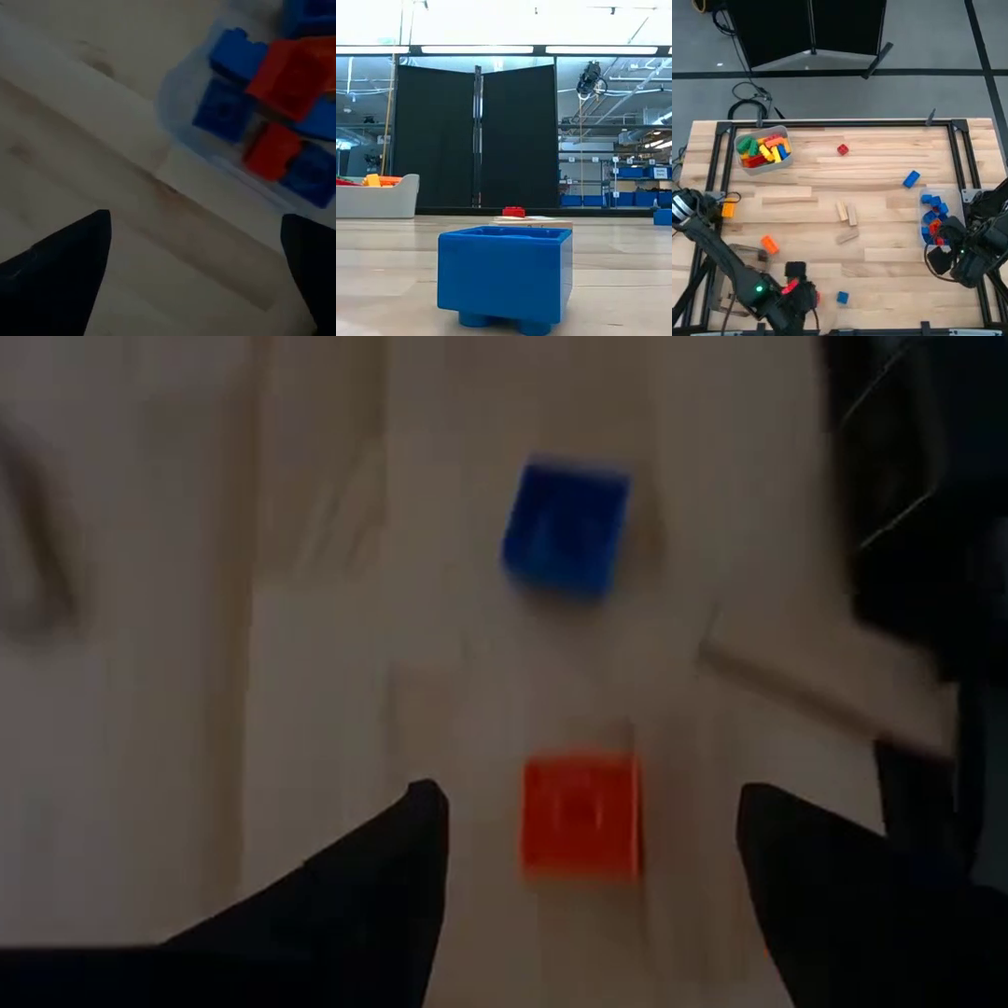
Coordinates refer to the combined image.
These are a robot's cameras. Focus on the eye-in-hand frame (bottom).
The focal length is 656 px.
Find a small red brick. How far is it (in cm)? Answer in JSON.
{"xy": [581, 816], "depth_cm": 17.7}
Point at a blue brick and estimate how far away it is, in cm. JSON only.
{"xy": [568, 527], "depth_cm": 19.4}
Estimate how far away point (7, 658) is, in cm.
22.3
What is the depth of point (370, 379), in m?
0.234
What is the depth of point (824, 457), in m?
0.215
